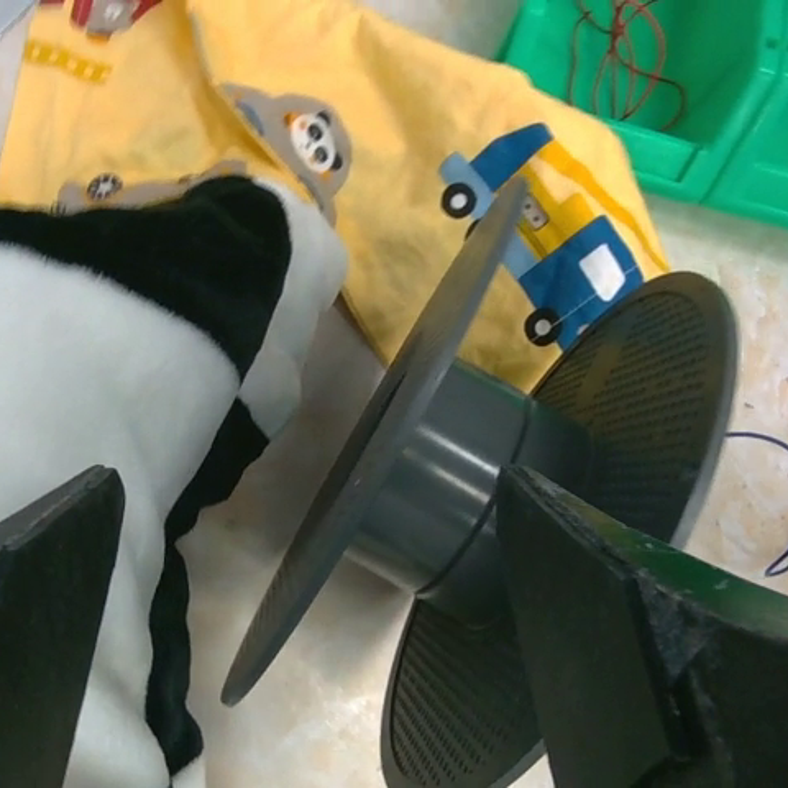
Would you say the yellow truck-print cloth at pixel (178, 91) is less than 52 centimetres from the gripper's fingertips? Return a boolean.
True
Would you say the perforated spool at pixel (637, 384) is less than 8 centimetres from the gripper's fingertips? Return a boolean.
False
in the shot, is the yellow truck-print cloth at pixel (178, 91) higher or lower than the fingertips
Higher
